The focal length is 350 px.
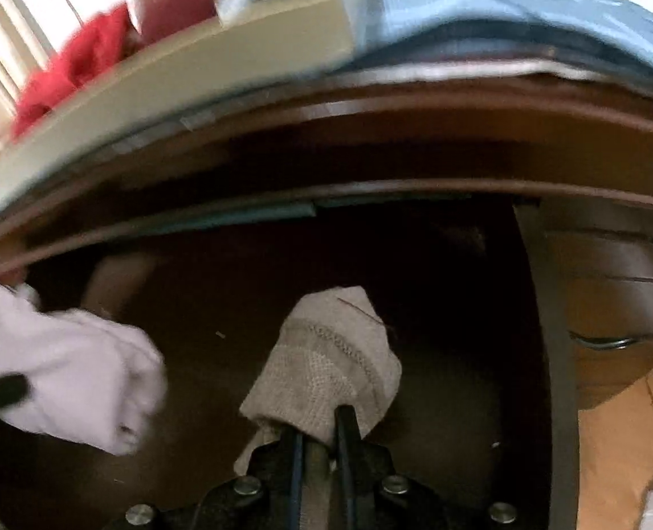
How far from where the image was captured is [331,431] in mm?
103

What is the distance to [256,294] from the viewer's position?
265mm

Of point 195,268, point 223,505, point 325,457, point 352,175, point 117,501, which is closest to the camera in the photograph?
point 223,505

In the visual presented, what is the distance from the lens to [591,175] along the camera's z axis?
0.346 ft

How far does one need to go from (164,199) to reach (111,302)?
0.699 feet

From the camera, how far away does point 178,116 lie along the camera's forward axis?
0.127 meters

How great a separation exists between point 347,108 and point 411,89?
0.86 inches

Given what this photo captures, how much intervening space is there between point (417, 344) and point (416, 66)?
0.514ft

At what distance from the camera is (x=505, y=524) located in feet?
0.173

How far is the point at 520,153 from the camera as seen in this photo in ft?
0.358

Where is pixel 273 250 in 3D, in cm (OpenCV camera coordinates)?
(-4.3, -1.3, 28.6)

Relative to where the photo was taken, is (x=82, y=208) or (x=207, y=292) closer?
(x=82, y=208)

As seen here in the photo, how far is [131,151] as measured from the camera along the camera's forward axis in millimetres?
131

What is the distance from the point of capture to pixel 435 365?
19.4 cm

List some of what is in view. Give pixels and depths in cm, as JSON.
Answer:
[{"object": "beige underwear", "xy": [329, 356], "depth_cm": 11.5}]

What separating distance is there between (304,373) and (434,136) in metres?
0.092

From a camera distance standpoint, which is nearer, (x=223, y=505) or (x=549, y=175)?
(x=223, y=505)

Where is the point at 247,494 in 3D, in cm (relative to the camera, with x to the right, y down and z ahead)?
(-1.9, 5.3, 6.7)
